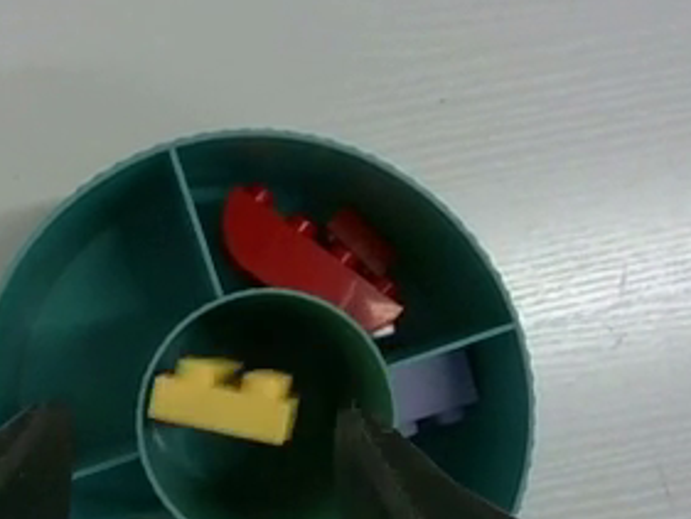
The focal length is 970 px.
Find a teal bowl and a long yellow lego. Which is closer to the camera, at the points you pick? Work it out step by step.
Teal bowl: pixel (126, 286), depth ≈ 32.0 cm
Long yellow lego: pixel (202, 394), depth ≈ 22.7 cm
Depths: 22.7 < 32.0
Closer to the camera: long yellow lego
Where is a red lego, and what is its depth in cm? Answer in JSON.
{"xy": [279, 249], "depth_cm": 28.8}
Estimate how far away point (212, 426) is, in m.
0.228
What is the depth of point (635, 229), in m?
0.359
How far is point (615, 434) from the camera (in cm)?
35.5
